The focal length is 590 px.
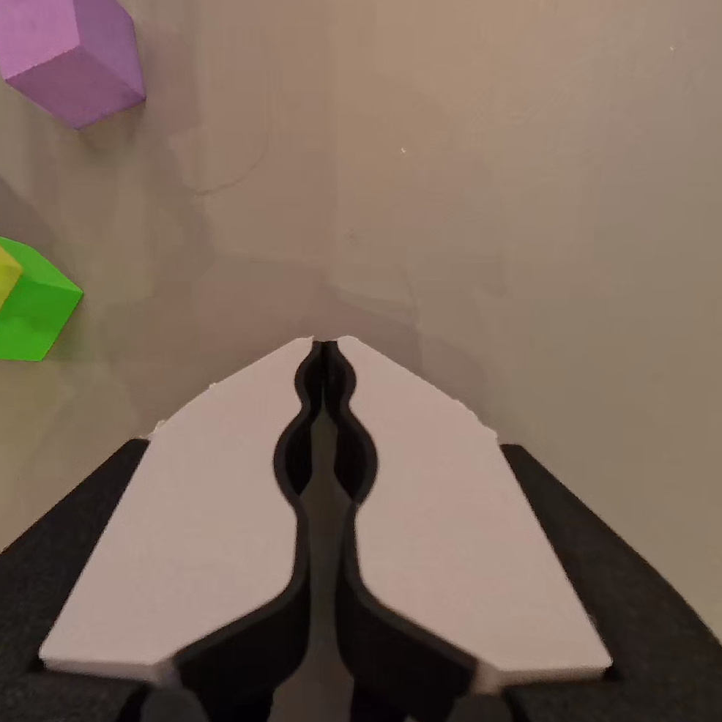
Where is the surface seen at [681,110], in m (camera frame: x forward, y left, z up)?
(0.131, -0.066, 0.051)

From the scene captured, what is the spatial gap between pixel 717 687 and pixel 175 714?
5.6 centimetres

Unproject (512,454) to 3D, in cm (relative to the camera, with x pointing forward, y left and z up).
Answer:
(9.4, -2.3, -1.5)

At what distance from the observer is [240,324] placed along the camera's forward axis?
0.154m

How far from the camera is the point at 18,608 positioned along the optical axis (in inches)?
2.53

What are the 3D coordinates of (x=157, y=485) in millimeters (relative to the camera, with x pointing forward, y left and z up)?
(83, 30, -18)

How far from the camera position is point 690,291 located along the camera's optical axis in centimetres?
12.8

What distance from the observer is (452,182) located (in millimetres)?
142

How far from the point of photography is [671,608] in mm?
71

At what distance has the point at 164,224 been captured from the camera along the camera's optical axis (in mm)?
162

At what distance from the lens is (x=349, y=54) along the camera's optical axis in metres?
0.151

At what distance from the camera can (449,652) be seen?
0.064 meters

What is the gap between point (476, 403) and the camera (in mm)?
137
